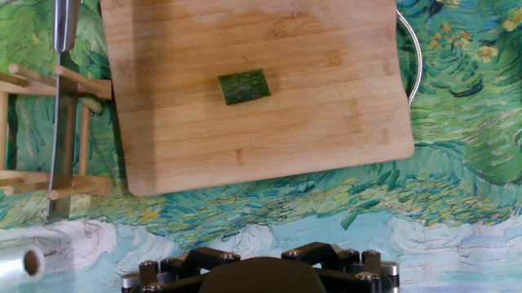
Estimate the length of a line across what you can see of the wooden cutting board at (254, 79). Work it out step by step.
Real size ≈ 33.2 cm
Endpoints: (115, 99), (397, 60)
Size in the image = sqrt((397 - 115)^2 + (99 - 60)^2) = 285 px
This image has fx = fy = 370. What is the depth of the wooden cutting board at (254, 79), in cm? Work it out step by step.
Distance from the camera = focal length * real size / size in the image = 370 * 33.2 / 285 = 43.1 cm
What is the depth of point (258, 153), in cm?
43.2
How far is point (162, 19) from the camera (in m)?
0.424
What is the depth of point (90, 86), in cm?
40.1
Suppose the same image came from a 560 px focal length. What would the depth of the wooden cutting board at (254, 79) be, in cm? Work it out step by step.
Distance from the camera = focal length * real size / size in the image = 560 * 33.2 / 285 = 65.2 cm
